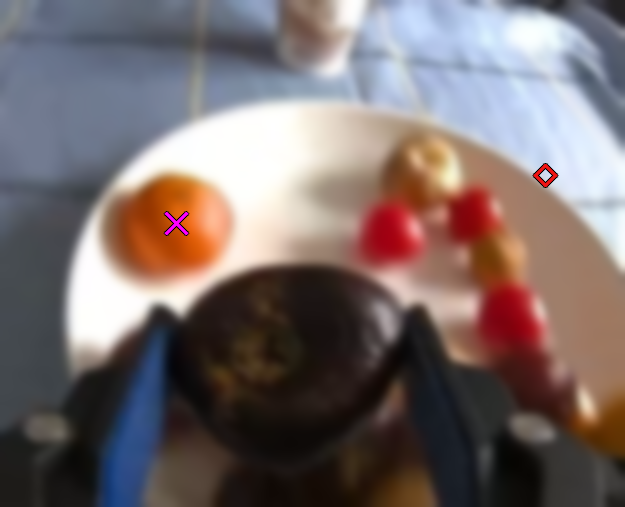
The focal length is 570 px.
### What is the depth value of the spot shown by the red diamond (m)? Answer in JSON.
{"estimate_m": 0.365}

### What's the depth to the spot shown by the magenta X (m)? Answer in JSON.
{"estimate_m": 0.220}

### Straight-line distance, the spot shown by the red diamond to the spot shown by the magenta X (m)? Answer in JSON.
{"estimate_m": 0.261}

